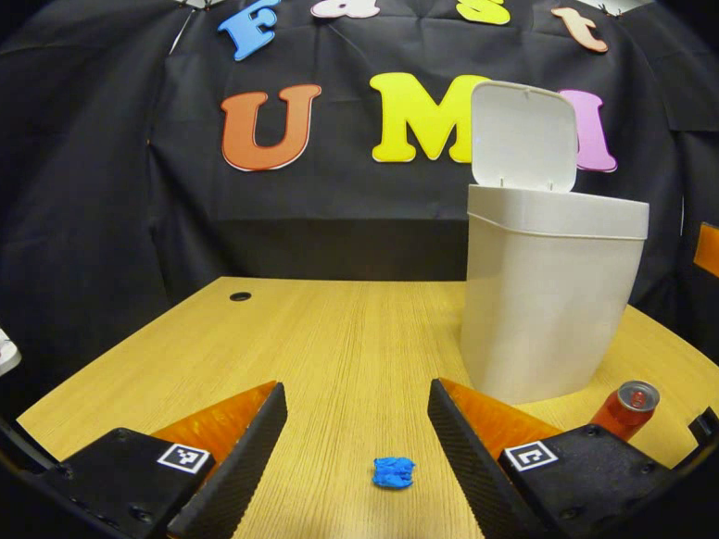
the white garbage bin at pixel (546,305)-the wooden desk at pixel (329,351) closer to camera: white garbage bin
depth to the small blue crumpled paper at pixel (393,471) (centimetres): 20.0
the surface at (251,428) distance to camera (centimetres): 9.2
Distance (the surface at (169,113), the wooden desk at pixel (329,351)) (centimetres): 90.6
